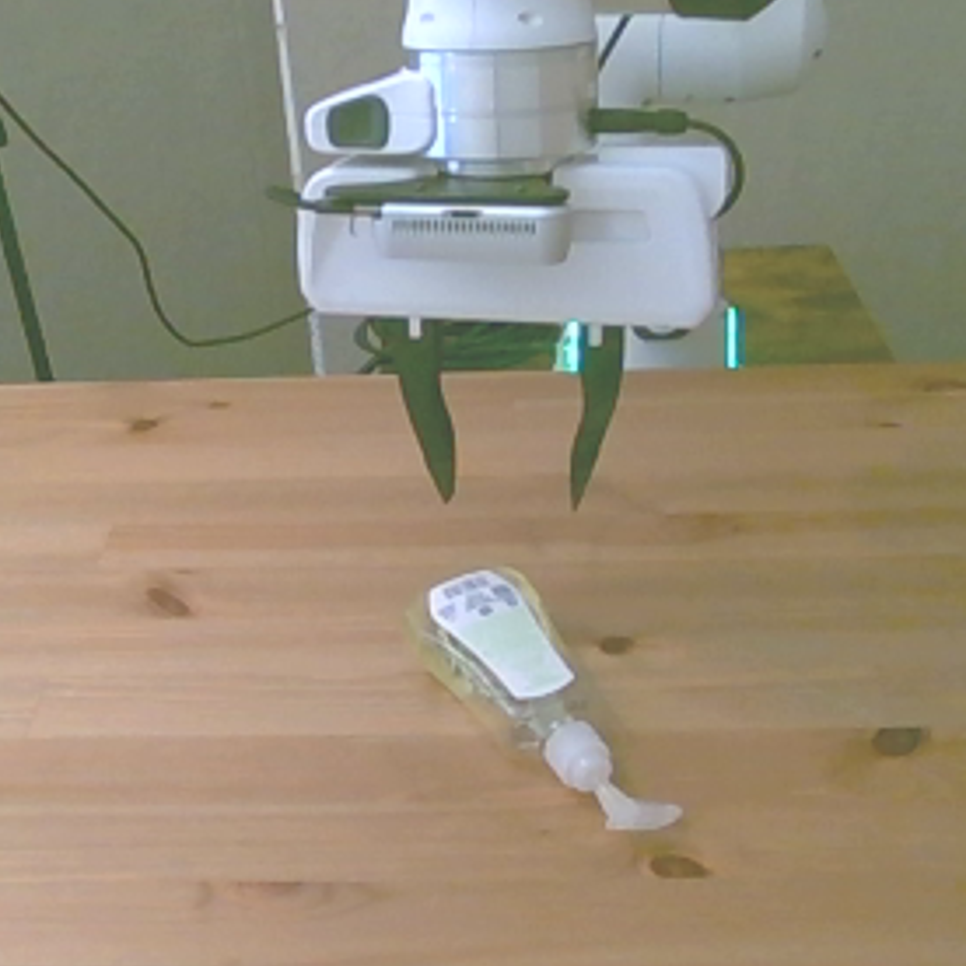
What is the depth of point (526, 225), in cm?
63.3
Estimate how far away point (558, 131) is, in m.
0.600
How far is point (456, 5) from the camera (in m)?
0.579
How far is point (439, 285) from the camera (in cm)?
65.3
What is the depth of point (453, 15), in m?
0.581
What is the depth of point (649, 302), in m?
0.629
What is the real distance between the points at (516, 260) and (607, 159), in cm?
6.3
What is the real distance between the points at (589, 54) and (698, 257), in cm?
10.1
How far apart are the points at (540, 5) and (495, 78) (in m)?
0.035
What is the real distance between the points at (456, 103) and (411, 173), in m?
0.045
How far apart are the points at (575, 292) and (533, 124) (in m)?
0.082
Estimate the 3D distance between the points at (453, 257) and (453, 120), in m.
0.071
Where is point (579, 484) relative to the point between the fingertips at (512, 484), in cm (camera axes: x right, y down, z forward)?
3.2, 0.0, -2.3
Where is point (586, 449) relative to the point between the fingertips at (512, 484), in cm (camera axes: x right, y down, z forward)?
3.4, -1.7, -3.1
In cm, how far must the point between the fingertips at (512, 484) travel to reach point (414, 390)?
7.1
